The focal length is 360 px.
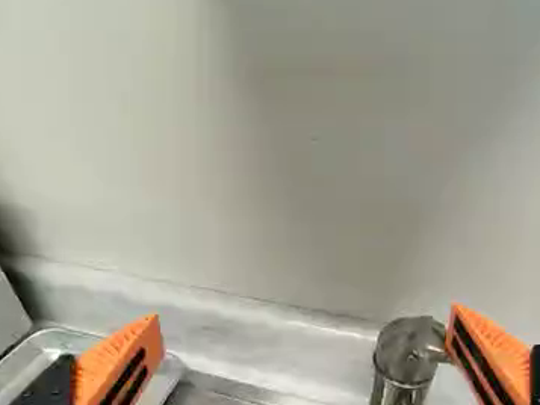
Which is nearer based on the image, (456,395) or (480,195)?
(480,195)

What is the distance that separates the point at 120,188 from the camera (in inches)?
16.73

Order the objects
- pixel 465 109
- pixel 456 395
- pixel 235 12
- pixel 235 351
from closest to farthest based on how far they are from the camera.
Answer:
pixel 465 109 → pixel 235 12 → pixel 456 395 → pixel 235 351

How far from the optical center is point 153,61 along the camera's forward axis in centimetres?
34.5

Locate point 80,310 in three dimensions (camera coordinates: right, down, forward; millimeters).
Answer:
(-262, 152, 514)

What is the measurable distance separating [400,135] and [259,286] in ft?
0.761

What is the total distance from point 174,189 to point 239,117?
115 mm

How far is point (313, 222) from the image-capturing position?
0.358m

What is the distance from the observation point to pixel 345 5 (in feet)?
0.893

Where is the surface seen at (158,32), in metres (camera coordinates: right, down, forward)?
(-0.094, -0.143, 0.332)

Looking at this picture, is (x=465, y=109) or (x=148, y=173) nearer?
(x=465, y=109)

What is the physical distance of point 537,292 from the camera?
0.309 metres

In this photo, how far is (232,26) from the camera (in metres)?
0.307

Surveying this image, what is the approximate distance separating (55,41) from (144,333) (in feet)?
1.073

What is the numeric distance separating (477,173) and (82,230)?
454 mm

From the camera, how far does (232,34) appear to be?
1.017ft

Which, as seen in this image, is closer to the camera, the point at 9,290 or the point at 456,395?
the point at 456,395

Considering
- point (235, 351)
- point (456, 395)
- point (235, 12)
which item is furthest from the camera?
point (235, 351)

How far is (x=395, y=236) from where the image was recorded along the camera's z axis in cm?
33.4

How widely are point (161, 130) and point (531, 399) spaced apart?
1.163ft

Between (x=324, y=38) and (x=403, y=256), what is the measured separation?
0.204m

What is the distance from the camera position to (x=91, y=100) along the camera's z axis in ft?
1.265

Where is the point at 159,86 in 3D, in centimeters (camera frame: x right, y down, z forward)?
(-10.0, -10.4, 35.3)
